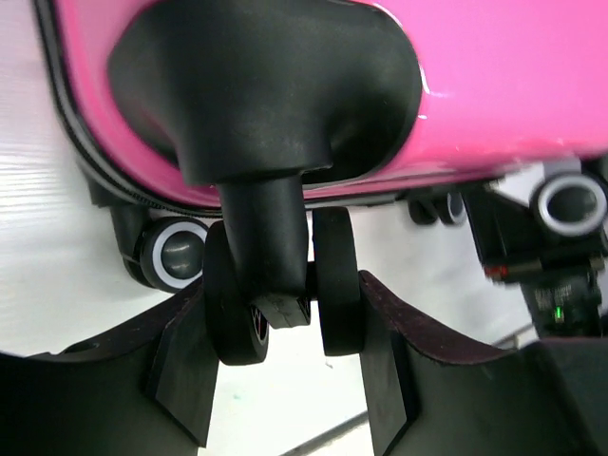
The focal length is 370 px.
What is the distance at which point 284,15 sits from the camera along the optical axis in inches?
3.11

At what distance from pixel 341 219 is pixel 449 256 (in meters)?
0.433

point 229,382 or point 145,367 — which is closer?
point 145,367

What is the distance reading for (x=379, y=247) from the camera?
434 millimetres

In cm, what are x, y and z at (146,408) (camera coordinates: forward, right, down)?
(7.5, -3.1, 3.4)

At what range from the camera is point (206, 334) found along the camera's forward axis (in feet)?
0.381

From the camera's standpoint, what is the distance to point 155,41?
7.9 cm

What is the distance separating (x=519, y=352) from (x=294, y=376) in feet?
1.156

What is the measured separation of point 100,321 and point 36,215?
8.4 cm

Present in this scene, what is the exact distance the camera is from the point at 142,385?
73 mm

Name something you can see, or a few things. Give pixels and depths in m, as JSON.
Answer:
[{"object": "black double caster wheel", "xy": [334, 285], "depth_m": 0.119}]

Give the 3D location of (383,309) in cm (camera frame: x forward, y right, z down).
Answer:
(10.0, 2.2, 1.9)

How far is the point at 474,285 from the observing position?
55.4cm

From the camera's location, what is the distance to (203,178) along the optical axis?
0.089 meters

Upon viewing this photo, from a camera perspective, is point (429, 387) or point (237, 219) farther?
point (237, 219)

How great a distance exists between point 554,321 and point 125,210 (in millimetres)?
358

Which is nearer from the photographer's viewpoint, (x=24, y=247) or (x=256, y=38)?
(x=256, y=38)

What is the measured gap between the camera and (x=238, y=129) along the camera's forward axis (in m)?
0.084
